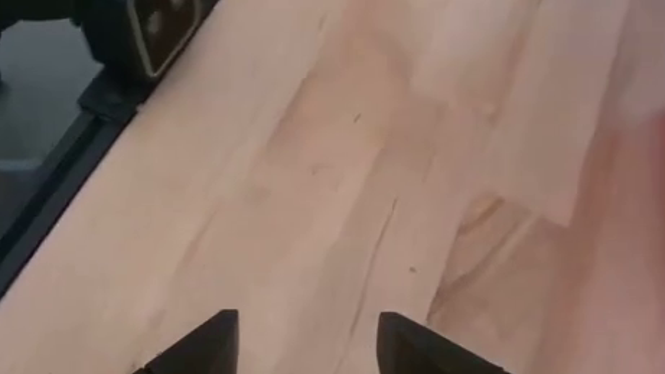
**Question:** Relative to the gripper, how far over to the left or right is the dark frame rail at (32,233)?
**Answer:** The TCP must translate sideways to align with the dark frame rail at (32,233), by 4 inches to the left.

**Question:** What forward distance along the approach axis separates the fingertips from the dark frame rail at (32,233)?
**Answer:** In the pointing direction, the distance still to close between the jaws and the dark frame rail at (32,233) is 3 inches.

